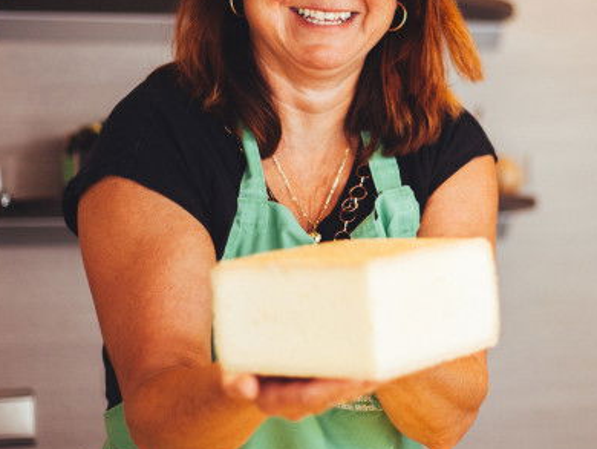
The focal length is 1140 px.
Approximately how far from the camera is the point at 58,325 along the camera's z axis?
171 cm

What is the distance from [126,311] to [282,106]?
0.92 feet

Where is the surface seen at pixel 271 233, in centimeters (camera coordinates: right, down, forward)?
(-2, 1, 104)

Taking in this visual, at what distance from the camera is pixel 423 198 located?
3.59 ft

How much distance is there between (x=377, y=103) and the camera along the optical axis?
110 centimetres

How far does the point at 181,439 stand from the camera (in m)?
0.81

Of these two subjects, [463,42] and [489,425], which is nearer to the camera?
[463,42]

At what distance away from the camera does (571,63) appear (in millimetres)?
1868

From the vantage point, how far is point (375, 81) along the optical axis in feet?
3.70

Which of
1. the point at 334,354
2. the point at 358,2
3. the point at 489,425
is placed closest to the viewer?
the point at 334,354

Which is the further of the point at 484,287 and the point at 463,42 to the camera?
the point at 463,42

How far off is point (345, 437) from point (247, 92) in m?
0.33

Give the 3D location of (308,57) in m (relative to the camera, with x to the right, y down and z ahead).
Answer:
(0.01, -0.15, 1.01)

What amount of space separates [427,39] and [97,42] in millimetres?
739

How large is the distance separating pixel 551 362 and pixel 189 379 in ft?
3.87

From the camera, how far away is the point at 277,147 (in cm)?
108

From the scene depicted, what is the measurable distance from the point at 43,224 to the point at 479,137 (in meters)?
0.78

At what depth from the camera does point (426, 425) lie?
0.95m

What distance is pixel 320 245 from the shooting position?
27.7 inches

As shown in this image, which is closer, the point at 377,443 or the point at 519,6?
the point at 377,443

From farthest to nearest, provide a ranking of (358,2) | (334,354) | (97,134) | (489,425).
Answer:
(489,425) > (97,134) > (358,2) > (334,354)

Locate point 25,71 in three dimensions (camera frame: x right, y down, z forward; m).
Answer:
(-0.40, -0.22, 1.69)

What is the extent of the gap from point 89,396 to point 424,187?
32.0 inches
